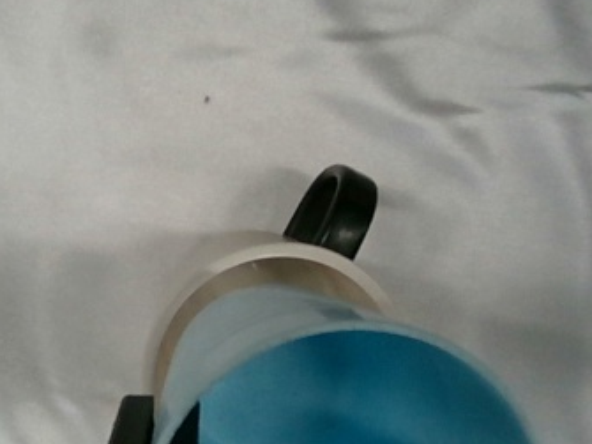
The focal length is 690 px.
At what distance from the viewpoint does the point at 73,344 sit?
309mm

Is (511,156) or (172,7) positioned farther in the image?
(511,156)

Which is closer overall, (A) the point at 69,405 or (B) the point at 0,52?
(B) the point at 0,52

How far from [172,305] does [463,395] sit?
165mm

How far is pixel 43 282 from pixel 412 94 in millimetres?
191

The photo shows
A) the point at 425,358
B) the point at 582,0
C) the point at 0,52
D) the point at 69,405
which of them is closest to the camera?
the point at 425,358

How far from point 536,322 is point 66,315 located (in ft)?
0.730

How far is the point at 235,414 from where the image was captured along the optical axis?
202 mm

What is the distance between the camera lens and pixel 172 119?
1.007 feet

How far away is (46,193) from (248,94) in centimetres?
10.3

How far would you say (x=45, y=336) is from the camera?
0.306m

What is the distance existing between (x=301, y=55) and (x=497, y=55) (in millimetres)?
92

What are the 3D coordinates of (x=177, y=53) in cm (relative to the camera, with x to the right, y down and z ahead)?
(-5.4, -7.6, 30.5)

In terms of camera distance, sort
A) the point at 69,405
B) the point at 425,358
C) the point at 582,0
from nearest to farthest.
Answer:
the point at 425,358
the point at 69,405
the point at 582,0

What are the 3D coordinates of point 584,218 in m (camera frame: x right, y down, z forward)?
(0.135, -0.002, 0.345)

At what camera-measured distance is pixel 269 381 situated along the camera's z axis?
20.6cm

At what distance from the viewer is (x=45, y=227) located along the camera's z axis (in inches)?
11.87

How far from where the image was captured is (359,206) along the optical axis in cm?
25.9

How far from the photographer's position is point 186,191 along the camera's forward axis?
311 mm

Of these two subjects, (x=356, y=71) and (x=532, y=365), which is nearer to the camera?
(x=356, y=71)

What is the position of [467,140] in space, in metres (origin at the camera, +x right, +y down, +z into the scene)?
(0.079, -0.038, 0.332)

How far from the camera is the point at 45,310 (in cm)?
30.5

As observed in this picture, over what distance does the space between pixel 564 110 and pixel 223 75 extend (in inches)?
6.34
